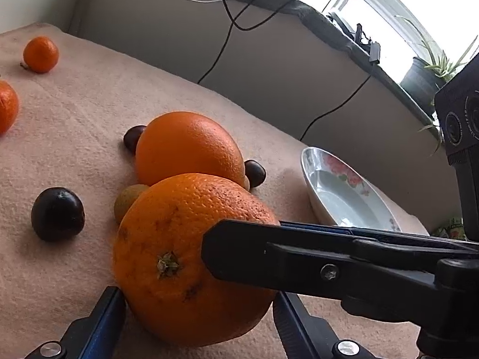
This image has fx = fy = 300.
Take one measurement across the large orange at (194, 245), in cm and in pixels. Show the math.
True size: about 6.5 cm
Opposite edges: (189, 346), (199, 173)
Size in pixels = sqrt((199 - 189)^2 + (346 - 173)^2) = 173 px
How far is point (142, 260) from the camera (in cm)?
10.0
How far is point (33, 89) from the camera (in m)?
0.21
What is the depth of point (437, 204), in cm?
70.6
